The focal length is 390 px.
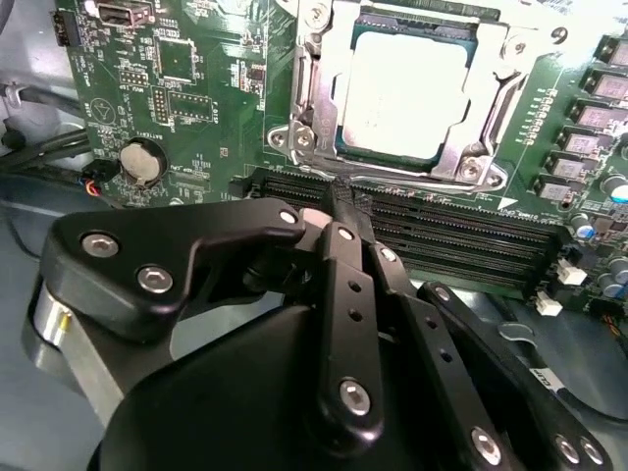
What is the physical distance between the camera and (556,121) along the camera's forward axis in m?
0.14

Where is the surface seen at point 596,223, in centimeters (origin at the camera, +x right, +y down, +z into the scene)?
(12.1, -0.4, 16.4)

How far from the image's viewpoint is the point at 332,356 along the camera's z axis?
67mm

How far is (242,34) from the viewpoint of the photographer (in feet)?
0.49

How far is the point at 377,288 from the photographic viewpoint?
0.11 metres

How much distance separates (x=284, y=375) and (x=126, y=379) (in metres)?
0.03

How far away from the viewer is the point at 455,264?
0.19 meters

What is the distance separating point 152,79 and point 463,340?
158 mm

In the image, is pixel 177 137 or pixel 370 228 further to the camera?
pixel 177 137

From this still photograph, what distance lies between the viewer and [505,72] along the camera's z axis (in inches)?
5.35

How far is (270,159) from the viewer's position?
0.18 metres

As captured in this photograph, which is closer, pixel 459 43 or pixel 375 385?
pixel 375 385

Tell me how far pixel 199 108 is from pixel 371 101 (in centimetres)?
7.5

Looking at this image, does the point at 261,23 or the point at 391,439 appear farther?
the point at 261,23

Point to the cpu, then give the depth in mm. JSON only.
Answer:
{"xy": [404, 93], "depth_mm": 142}

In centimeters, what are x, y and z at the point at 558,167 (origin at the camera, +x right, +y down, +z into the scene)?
(9.4, -2.5, 14.8)

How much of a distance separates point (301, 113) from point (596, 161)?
116 millimetres

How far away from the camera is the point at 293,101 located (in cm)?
15.5
